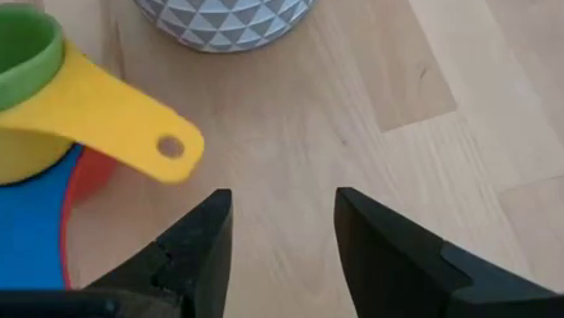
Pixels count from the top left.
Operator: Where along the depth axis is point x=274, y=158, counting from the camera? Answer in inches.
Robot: Roughly 9.5 in
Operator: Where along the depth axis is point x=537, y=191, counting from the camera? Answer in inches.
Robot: Roughly 9.4 in
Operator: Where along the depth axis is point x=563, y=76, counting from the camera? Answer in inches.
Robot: Roughly 10.1 in
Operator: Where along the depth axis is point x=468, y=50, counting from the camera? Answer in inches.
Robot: Roughly 10.2 in
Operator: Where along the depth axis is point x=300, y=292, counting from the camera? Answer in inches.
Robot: Roughly 8.8 in
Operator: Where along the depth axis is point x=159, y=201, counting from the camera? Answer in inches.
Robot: Roughly 9.2 in
